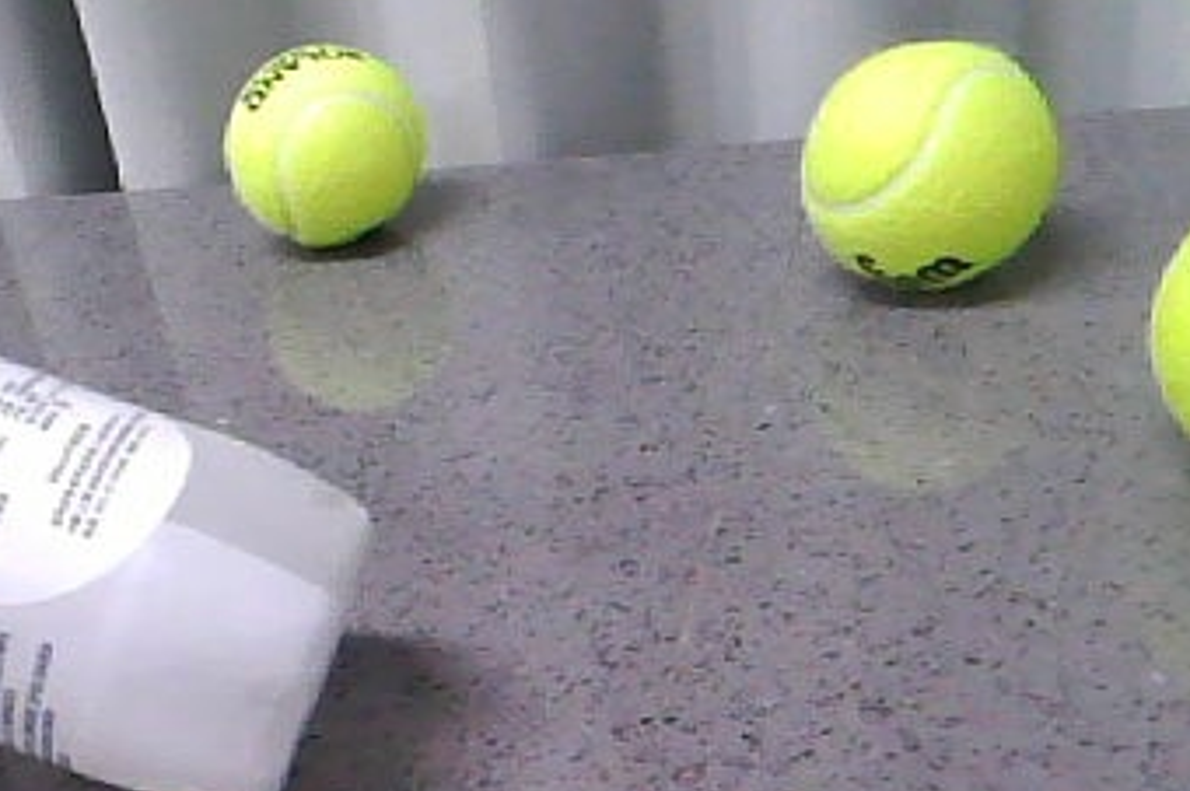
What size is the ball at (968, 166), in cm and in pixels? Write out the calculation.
Real size ≈ 6.7 cm
Endpoints: (803, 166), (1058, 166)
Size in pixels = 1058 - 803 = 255 px
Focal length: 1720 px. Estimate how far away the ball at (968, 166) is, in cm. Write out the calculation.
Depth = focal length * real size / size in pixels = 1720 * 6.7 / 255 = 45.2 cm
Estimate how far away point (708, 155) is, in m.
0.615
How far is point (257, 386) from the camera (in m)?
0.526
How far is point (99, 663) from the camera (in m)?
0.311
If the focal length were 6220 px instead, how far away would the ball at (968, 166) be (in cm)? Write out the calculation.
Depth = focal length * real size / size in pixels = 6220 * 6.7 / 255 = 163.4 cm
